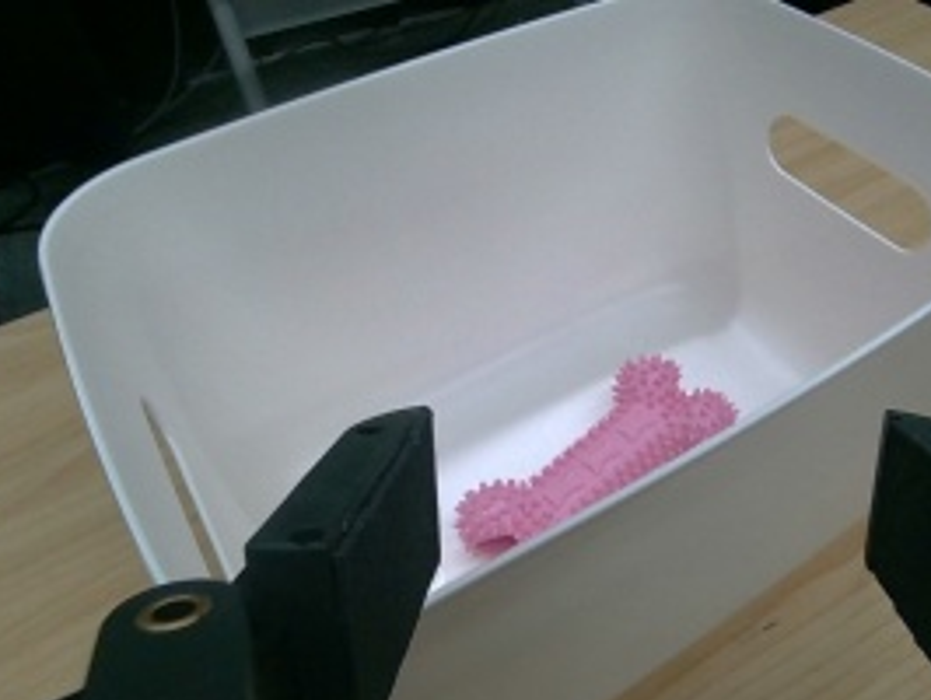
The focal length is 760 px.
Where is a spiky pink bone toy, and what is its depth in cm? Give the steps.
Location: (659, 421)
Edges: (458, 525), (680, 392)
Size in the image = √((680 - 458)² + (525 - 392)²) = 259 px
True size ≈ 10.3 cm
Depth = focal length × true size / size in the image = 760 × 10.3 / 259 = 30.2 cm
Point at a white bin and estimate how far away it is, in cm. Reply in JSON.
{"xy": [512, 218], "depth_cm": 32.1}
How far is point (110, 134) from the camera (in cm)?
136.3
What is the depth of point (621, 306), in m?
0.38
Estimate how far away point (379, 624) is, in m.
0.08
